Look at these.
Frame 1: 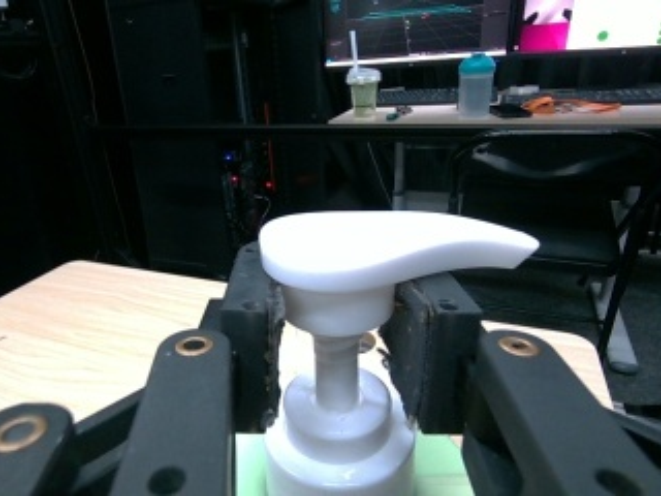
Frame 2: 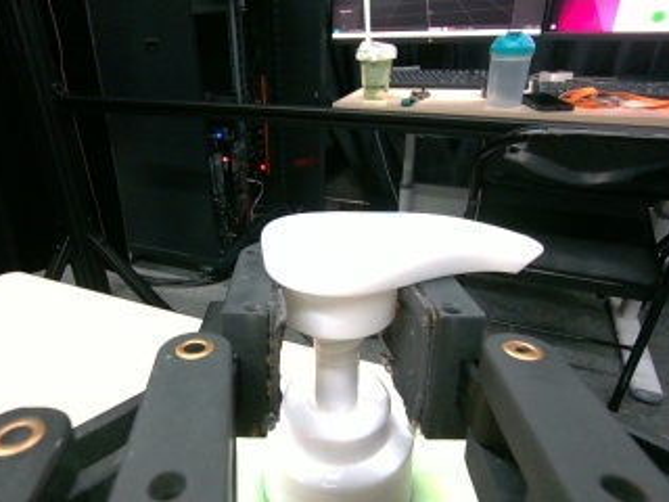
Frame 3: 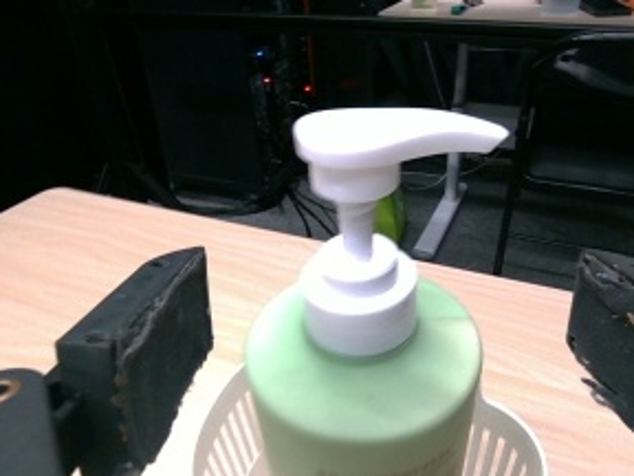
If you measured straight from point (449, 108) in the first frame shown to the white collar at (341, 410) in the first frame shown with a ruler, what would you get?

1.39m or so.

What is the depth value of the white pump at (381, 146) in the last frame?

About 0.11m.

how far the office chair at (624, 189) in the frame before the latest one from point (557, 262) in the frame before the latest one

They're about 0.23m apart.

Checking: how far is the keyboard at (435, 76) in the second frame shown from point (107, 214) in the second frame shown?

Best guess: 1.17m.

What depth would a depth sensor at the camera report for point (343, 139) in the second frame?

That's 1.82m.

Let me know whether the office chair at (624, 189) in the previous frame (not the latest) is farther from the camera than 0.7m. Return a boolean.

true

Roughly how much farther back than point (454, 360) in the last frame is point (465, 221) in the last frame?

Point (465, 221) in the last frame is 1.56m farther back.

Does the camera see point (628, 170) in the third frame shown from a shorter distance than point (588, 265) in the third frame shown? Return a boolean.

false

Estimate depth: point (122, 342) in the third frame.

That's 0.07m.

